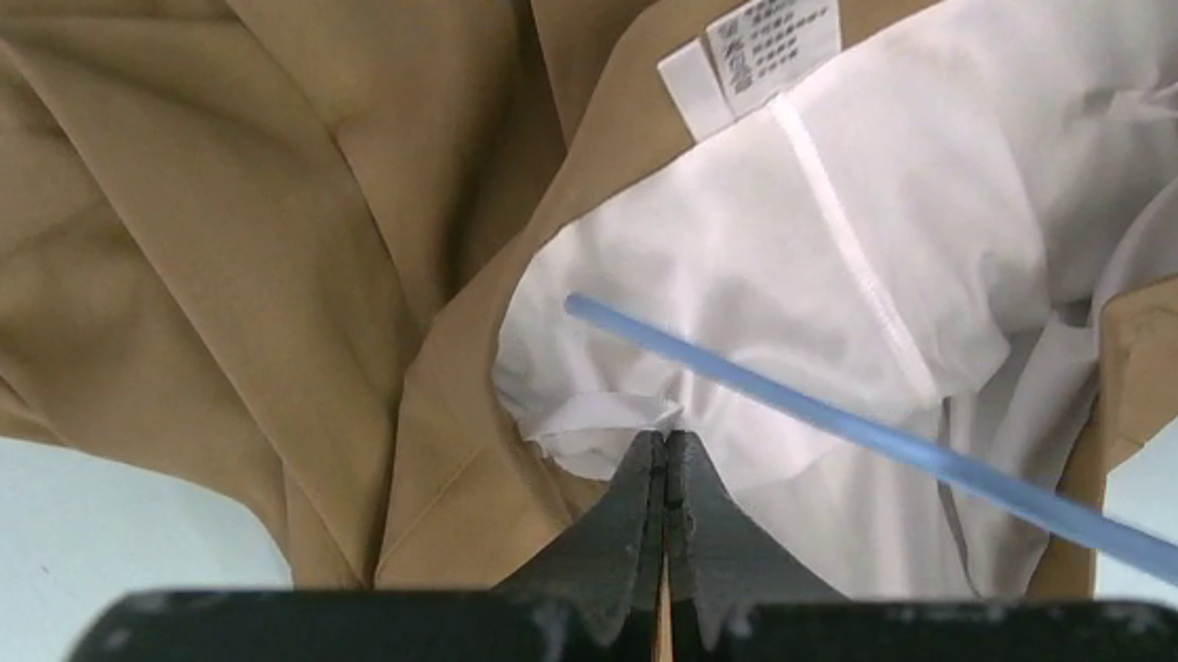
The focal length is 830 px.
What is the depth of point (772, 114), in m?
0.203
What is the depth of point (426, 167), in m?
0.210
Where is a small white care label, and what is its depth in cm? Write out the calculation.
Location: (782, 34)
Opposite edges: (719, 74), (837, 3)
Apparent size = √((837 − 719)² + (74 − 3)²) = 138 px
True size ≈ 3.1 cm
Distance from the camera = focal length × true size ÷ apparent size = 830 × 3.1 ÷ 138 = 18.6 cm
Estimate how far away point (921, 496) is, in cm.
25.7
